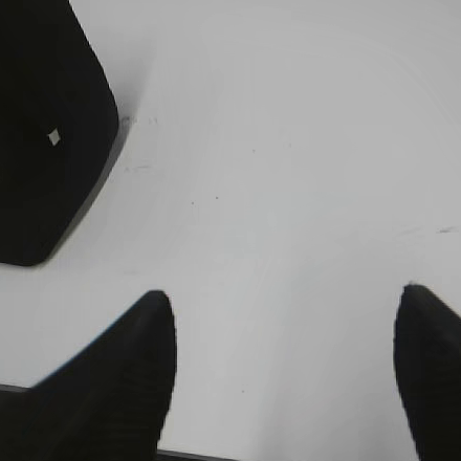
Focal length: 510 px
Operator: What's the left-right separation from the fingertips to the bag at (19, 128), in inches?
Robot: 6.9 in left
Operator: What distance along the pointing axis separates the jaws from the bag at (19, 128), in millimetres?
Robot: Approximately 246 mm
